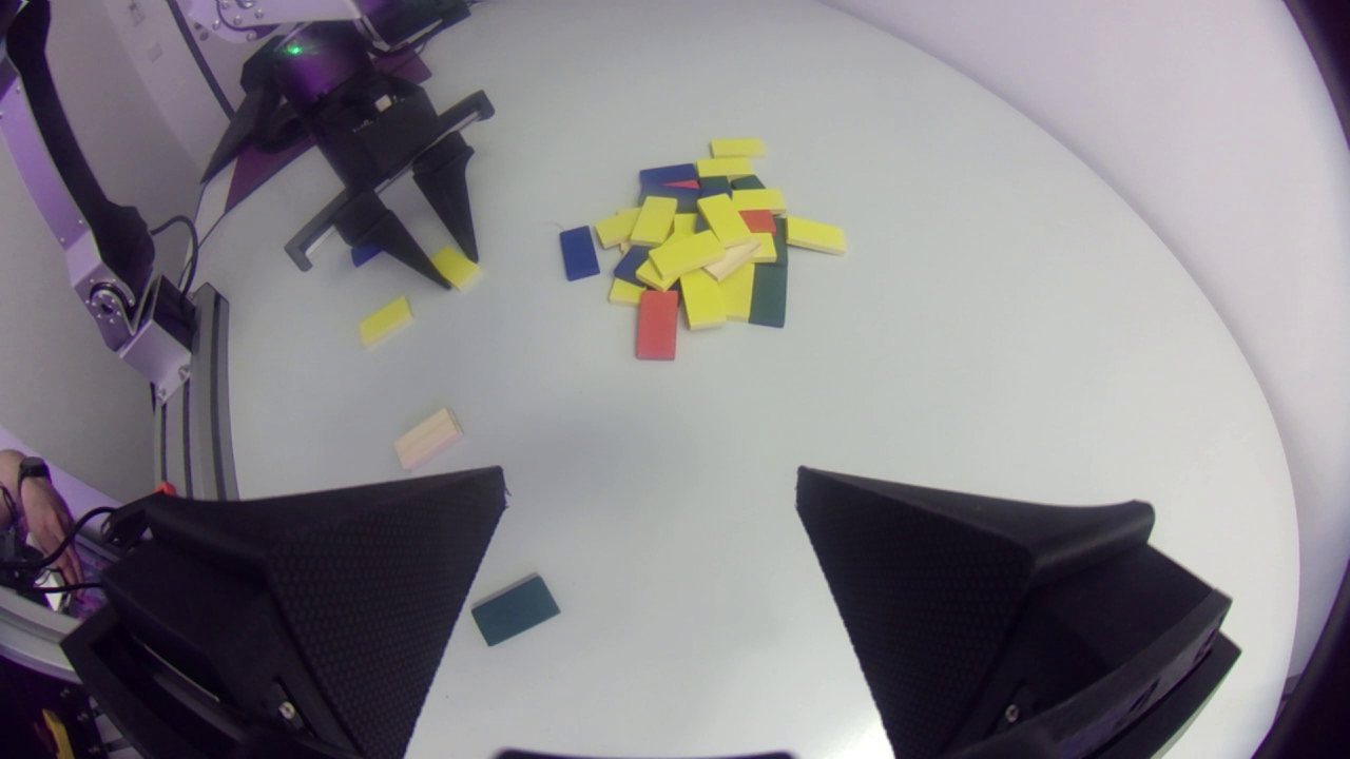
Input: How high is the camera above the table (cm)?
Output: 23.9 cm
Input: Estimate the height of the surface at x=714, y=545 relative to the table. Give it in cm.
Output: 0.0 cm
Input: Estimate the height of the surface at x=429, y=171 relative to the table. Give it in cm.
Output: 7.7 cm
